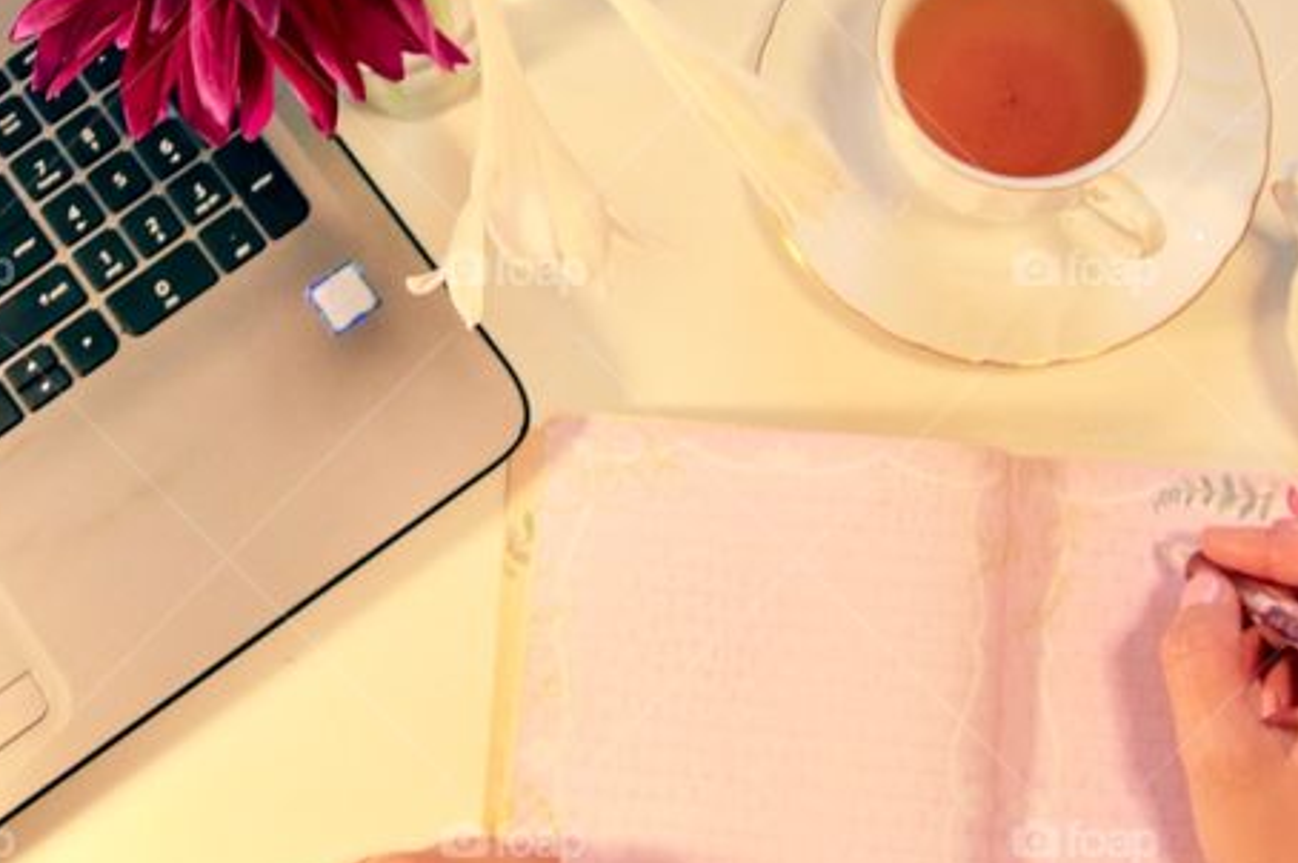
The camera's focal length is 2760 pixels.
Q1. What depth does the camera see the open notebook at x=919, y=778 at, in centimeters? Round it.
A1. 81 cm

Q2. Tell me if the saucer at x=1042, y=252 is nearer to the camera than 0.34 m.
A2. no

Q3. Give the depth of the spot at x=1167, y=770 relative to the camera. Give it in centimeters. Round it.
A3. 81 cm

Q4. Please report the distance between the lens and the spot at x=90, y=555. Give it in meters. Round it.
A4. 0.81 m

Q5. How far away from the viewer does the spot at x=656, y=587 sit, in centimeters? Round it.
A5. 83 cm

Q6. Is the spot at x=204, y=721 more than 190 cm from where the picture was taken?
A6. no

